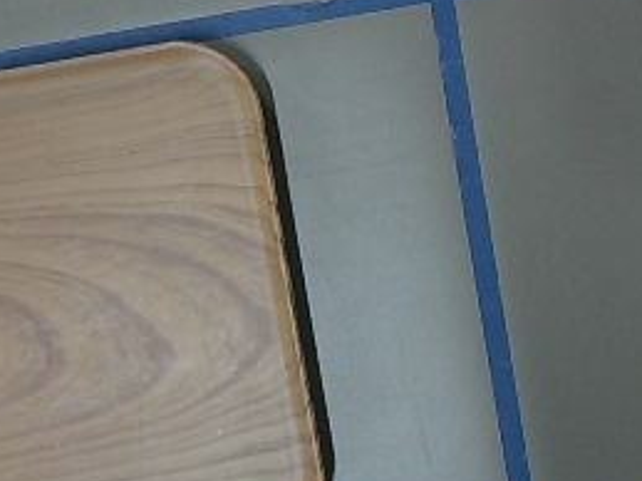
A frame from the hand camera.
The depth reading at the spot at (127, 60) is 49cm.
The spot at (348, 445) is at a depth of 51cm.
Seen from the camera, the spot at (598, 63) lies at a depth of 47cm.
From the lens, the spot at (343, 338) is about 50cm away.
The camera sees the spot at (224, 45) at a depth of 49cm.
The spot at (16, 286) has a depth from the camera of 51cm.
